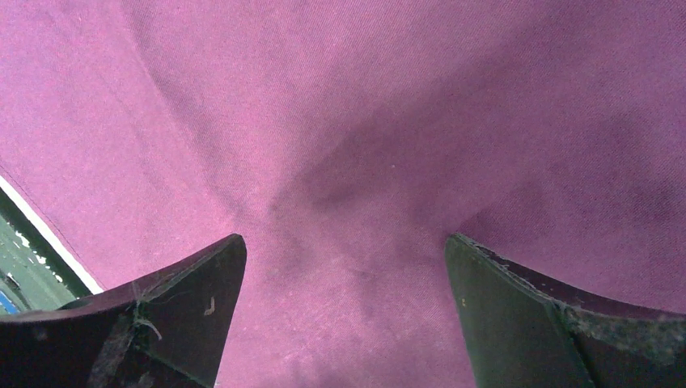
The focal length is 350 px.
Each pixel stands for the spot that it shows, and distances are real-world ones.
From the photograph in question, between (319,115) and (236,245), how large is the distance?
6.3cm

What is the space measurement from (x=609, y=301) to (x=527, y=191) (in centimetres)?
6.5

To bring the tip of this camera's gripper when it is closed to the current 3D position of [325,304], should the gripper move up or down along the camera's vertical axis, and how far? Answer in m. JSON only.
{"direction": "down", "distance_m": 0.036}

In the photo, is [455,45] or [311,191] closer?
[455,45]

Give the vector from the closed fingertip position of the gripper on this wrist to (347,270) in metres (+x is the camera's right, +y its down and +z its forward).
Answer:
(0.001, 0.017, 0.020)

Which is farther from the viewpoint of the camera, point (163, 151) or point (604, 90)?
point (163, 151)

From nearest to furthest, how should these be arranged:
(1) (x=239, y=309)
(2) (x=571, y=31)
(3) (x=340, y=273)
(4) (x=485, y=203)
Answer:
(2) (x=571, y=31), (4) (x=485, y=203), (3) (x=340, y=273), (1) (x=239, y=309)

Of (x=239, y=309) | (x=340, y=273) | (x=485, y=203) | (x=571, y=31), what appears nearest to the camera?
(x=571, y=31)

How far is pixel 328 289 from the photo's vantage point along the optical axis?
176 millimetres

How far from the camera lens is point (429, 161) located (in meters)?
0.14

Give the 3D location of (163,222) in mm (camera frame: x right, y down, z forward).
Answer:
(-99, 13, 188)

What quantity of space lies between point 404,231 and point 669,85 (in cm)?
10.5

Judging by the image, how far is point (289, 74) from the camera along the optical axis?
14.5 centimetres

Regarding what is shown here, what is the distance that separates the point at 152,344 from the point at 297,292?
0.345 ft

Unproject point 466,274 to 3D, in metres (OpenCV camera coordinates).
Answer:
(0.042, 0.027, 0.123)

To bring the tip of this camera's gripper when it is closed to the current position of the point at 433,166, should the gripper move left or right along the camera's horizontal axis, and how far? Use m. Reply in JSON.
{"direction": "right", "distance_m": 0.036}

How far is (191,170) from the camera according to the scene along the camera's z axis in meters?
0.17

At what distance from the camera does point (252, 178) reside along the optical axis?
0.17 m

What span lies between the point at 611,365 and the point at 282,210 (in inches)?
5.31

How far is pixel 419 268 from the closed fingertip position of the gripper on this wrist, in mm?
38

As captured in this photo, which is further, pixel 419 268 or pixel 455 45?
pixel 419 268

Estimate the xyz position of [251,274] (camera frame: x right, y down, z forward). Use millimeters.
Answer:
(-50, 41, 185)

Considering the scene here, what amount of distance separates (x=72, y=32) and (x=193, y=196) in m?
0.10

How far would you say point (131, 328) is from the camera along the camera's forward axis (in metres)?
0.07

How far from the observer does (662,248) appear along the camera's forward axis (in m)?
0.13

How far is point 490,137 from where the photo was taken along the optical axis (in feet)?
0.44

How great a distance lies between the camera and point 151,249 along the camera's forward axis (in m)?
0.20
